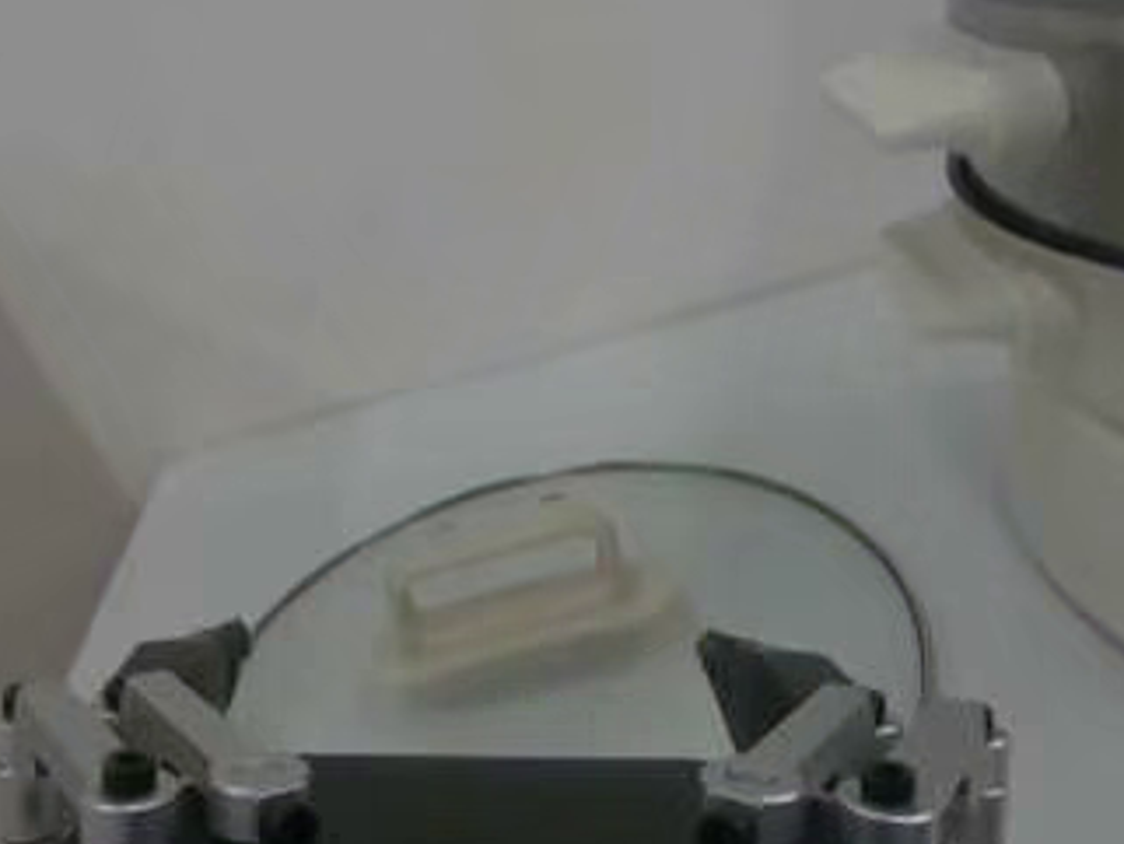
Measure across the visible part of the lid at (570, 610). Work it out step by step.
True span: about 26.5 cm
Opposite edges: (279, 606), (913, 616)
Apparent span = sqrt((913 - 279)^2 + (616 - 606)^2) = 634 px
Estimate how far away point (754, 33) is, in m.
0.609
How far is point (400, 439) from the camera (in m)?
0.641
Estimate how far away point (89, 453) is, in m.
0.717
